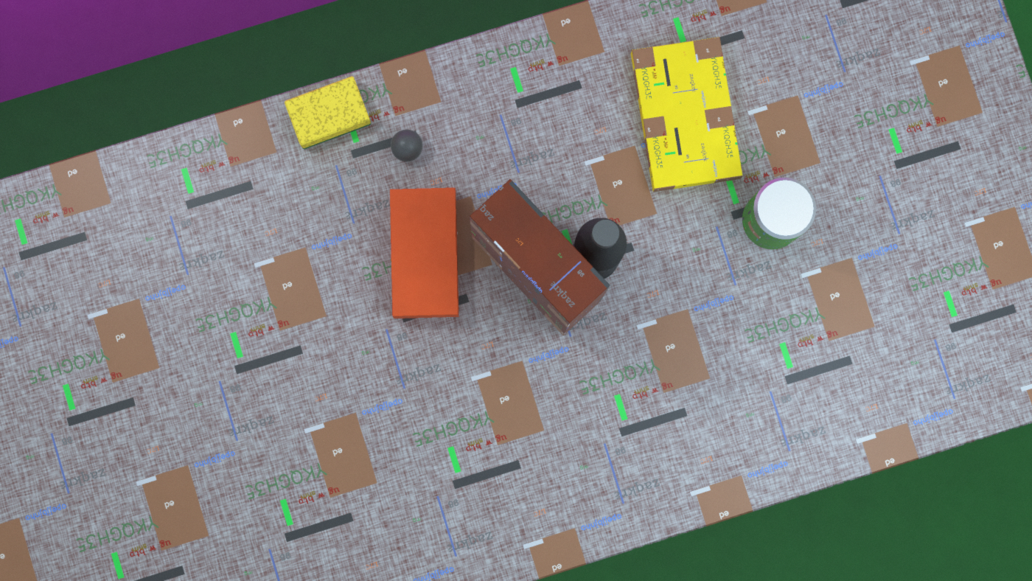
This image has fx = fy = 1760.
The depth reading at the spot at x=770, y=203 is 6.8 feet.
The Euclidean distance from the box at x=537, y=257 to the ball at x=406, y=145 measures 0.9 feet.
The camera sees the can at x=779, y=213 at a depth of 6.8 feet.
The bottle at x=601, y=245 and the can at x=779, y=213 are 0.8 feet apart.
